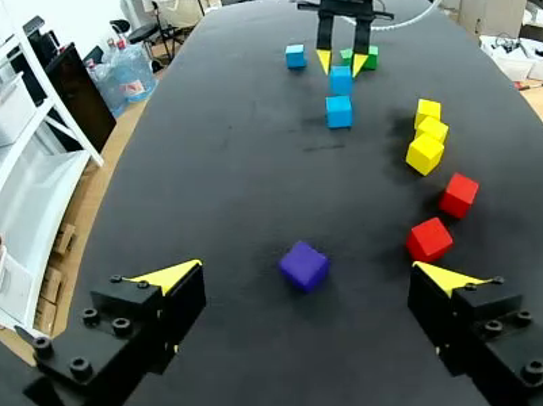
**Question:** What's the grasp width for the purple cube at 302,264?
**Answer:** about 3.6 cm

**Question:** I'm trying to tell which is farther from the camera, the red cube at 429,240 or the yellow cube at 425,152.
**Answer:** the yellow cube

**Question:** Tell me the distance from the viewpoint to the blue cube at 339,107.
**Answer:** about 35.5 cm

